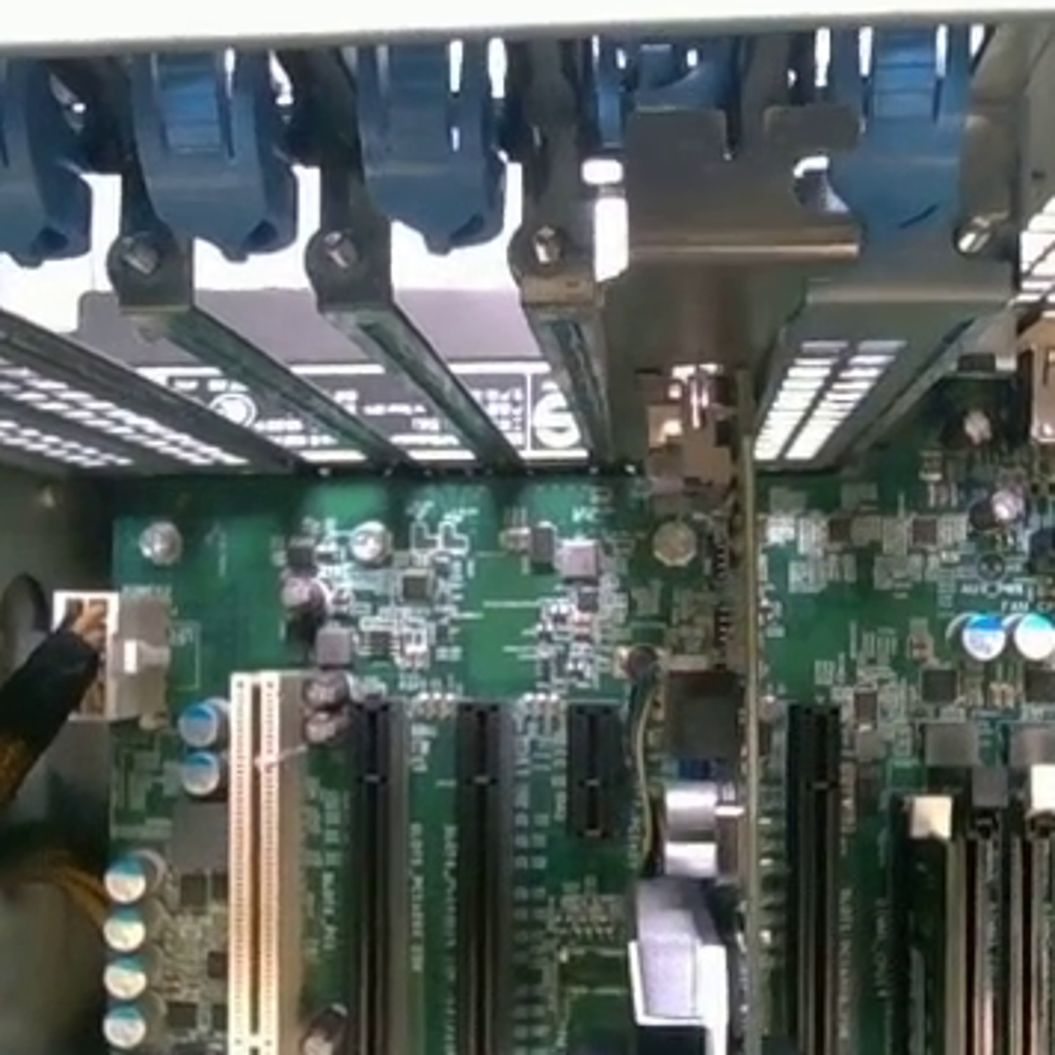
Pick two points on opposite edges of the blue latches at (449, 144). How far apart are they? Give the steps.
Actual size ≈ 1.2 cm
Endpoints: (364, 153), (497, 140)
Apparent size = √((497 − 364)² + (153 − 140)²) = 134 px
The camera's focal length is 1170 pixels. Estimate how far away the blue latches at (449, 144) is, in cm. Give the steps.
Distance from the camera = focal length × actual size ÷ apparent size = 1170 × 1.2 ÷ 134 = 10.5 cm
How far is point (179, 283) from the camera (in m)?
0.12
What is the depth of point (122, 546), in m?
0.23
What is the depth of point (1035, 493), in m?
0.22
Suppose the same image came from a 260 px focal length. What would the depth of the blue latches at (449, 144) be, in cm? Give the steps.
Distance from the camera = focal length × actual size ÷ apparent size = 260 × 1.2 ÷ 134 = 2.3 cm
